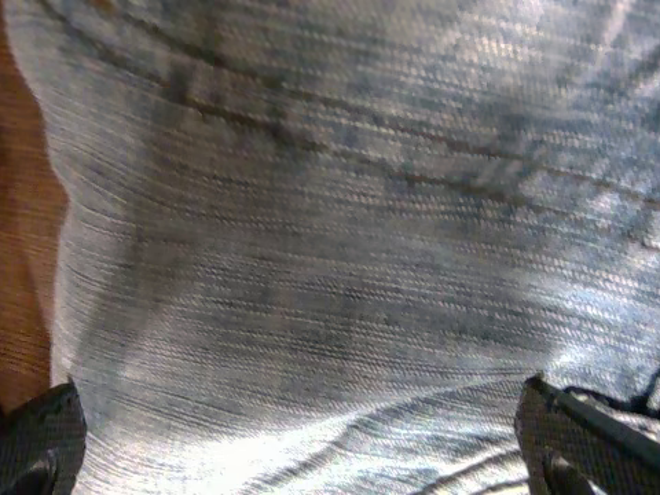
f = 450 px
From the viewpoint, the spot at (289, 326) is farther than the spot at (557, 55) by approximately 2.6 centimetres.
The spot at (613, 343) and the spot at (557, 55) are 7.5 centimetres apart.
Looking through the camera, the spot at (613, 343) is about 12.2 centimetres away.
